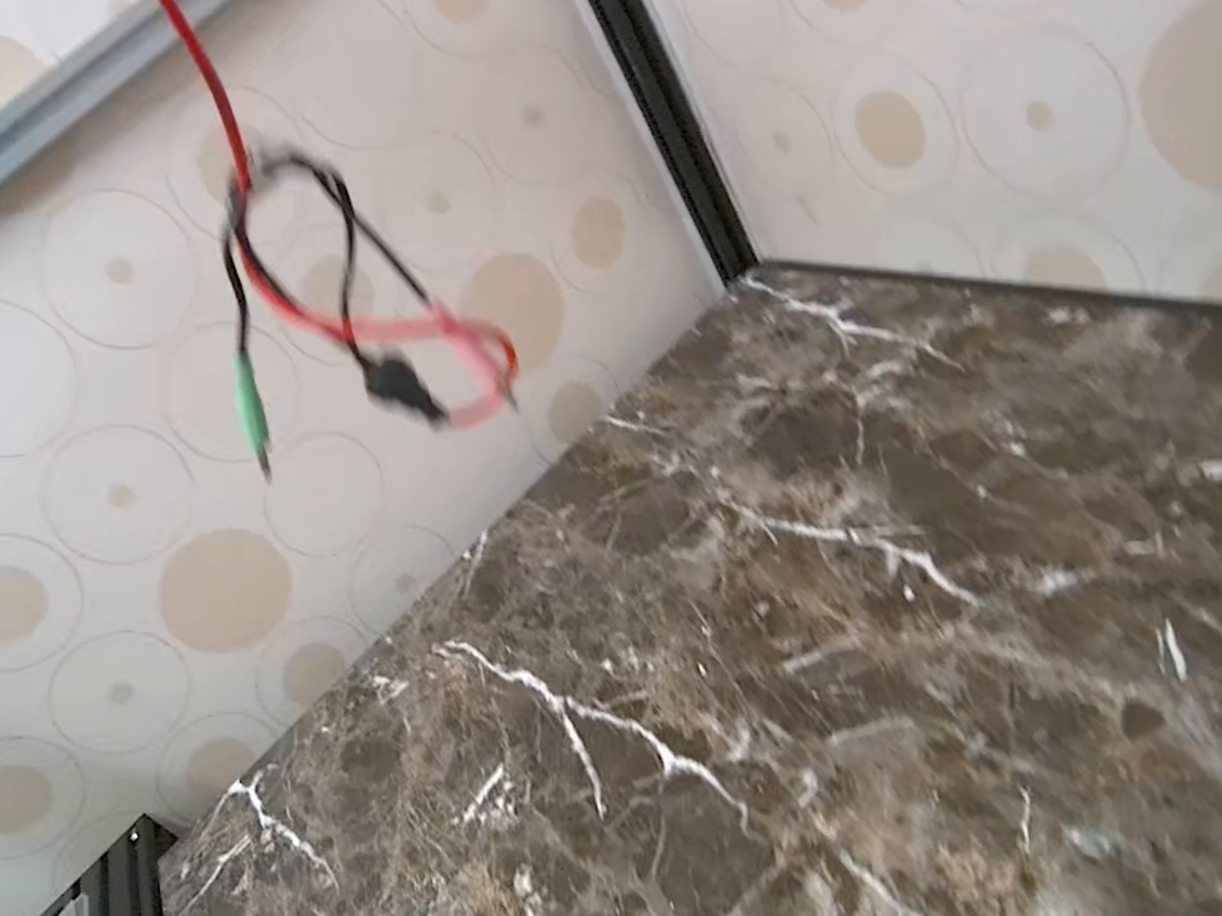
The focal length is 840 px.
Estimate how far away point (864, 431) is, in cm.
55.4
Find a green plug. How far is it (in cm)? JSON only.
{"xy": [248, 385], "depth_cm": 66.6}
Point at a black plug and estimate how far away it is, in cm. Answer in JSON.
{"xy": [390, 380], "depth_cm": 72.3}
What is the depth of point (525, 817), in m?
0.49
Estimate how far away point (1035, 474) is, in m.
0.46
